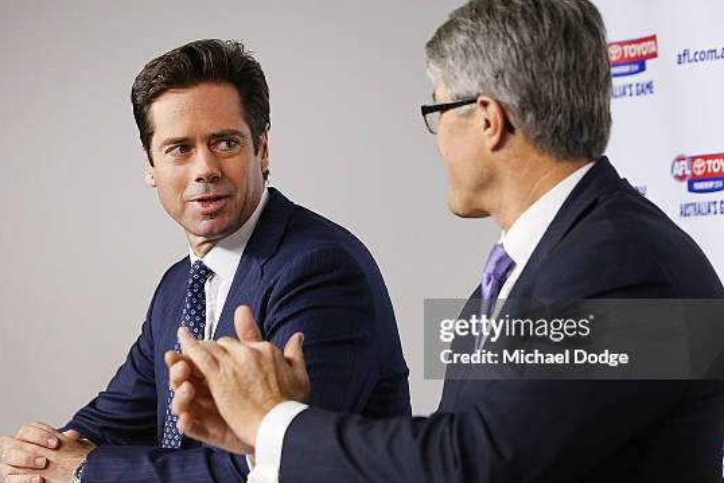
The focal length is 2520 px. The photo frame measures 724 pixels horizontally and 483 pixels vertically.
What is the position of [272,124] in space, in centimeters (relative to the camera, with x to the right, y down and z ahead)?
(-42, -55, 1182)

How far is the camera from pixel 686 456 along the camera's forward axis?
350 centimetres

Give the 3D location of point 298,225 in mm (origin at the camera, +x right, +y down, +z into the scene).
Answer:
(-148, -37, 5839)

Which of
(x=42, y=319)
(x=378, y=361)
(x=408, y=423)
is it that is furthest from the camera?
(x=42, y=319)

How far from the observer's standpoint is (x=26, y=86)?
38.9ft

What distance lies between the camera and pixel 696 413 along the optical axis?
3.53 metres

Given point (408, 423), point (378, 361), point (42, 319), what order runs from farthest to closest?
point (42, 319)
point (378, 361)
point (408, 423)

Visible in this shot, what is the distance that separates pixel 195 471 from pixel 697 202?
4.07 metres

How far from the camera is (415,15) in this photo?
11785 mm

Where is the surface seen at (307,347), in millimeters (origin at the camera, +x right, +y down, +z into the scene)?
(-112, 219, 5187)

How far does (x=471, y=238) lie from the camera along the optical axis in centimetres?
1183

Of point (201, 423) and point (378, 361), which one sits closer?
point (201, 423)

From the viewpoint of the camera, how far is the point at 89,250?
11.8 meters

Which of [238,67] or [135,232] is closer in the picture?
[238,67]

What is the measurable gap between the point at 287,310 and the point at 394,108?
6463 mm

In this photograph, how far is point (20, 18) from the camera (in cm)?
1189

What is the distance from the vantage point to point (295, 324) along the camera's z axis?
17.3ft

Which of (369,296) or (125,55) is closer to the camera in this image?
(369,296)

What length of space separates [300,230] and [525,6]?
1.91m

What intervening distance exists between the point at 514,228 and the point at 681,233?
1.12 ft

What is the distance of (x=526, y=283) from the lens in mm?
3706

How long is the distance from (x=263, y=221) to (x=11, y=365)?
597 centimetres

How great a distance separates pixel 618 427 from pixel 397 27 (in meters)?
8.53
